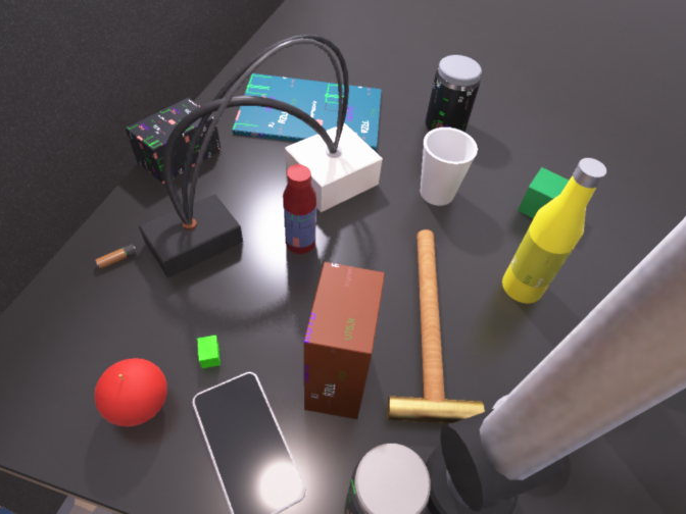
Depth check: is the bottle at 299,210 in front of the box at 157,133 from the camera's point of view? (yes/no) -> Yes
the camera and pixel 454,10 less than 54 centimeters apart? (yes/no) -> No
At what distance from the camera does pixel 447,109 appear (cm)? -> 86.8
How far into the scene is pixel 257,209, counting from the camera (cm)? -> 79.0
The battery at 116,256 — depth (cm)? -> 70.8
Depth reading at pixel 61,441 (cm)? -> 57.2
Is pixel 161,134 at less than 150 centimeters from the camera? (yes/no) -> Yes
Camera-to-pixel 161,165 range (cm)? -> 78.7
